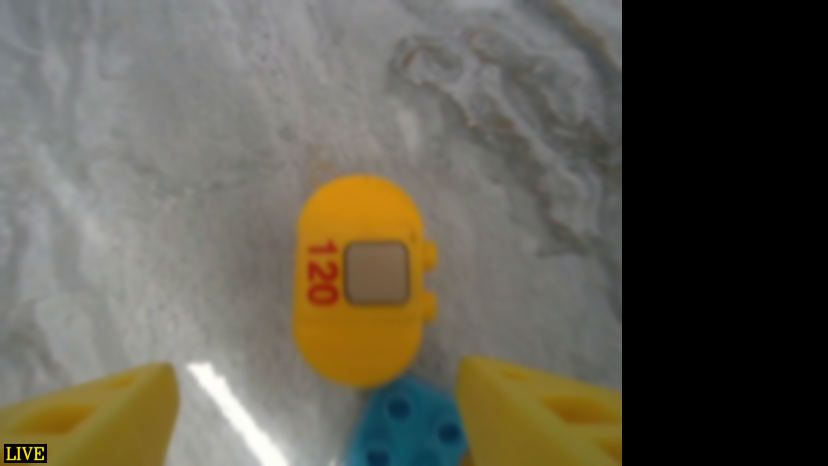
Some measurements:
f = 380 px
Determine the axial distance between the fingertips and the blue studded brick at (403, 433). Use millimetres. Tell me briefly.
Close to 10 mm.
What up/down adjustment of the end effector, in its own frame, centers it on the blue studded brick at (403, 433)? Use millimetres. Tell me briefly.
34 mm down.
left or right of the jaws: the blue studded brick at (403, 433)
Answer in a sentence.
I'd say right.
